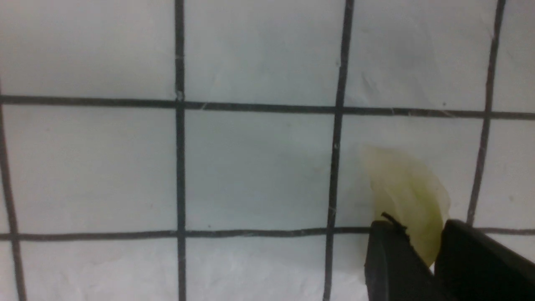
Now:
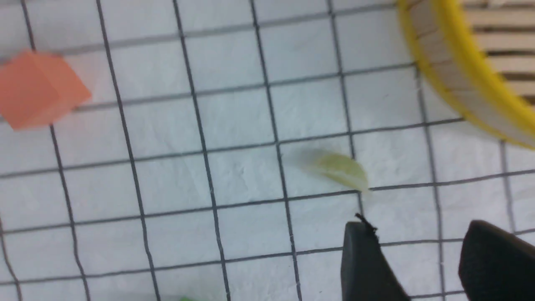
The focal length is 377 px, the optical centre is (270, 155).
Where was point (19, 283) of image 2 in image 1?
out of view
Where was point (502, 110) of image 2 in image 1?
out of view
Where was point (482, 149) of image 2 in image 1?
out of view
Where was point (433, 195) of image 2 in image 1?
out of view
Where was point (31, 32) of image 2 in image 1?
out of view
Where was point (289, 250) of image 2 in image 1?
out of view
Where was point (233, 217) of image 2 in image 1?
out of view
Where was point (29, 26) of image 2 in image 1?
out of view
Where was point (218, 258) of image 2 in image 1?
out of view
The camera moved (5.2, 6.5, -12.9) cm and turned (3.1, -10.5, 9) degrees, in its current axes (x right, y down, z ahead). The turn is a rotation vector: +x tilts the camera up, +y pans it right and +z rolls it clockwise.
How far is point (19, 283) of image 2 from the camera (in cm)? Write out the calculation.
Same point in image 1: out of view, so can't triangulate
Depth ≈ 26.6 cm
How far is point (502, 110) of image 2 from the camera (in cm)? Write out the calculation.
Same point in image 1: out of view, so can't triangulate
Depth ≈ 18.9 cm
